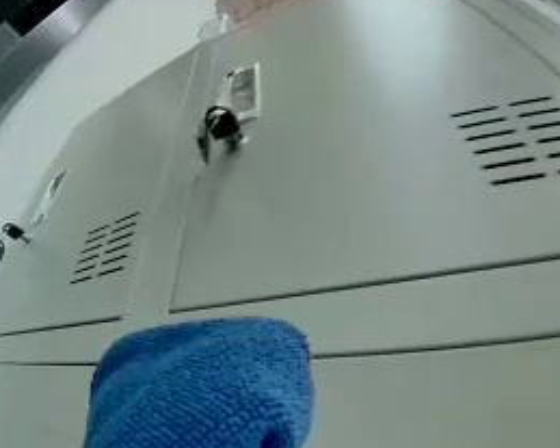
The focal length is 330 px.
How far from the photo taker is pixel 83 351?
176 millimetres

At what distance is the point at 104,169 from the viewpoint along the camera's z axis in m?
0.344

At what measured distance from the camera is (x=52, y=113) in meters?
0.540

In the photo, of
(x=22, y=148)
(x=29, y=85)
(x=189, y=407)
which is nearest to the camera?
(x=189, y=407)

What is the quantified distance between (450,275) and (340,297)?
0.153ft

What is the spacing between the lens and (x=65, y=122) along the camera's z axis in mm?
568

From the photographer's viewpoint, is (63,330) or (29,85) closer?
(63,330)

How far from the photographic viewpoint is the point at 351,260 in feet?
0.522

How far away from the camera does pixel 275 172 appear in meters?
0.221

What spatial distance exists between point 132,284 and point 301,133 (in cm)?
15.5

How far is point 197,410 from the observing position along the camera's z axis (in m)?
0.059

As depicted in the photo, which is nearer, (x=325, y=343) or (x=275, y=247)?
(x=325, y=343)

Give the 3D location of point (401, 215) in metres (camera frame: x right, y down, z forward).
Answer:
(0.058, -0.005, 0.167)

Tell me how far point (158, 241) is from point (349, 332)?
0.474 ft

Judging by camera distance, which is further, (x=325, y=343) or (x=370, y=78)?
(x=370, y=78)

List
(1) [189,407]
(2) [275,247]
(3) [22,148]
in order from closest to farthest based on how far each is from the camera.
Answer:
1. (1) [189,407]
2. (2) [275,247]
3. (3) [22,148]

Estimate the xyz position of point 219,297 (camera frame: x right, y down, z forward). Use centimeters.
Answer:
(-3.1, 3.8, 17.0)

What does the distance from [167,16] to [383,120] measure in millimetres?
1411

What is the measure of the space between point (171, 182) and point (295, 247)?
0.447ft

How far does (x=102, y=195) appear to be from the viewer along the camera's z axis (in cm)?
30.5

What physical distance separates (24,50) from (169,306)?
67.0 cm

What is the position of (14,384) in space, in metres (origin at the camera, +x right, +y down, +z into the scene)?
(-0.204, 0.121, 0.177)

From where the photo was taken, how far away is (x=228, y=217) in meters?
0.210
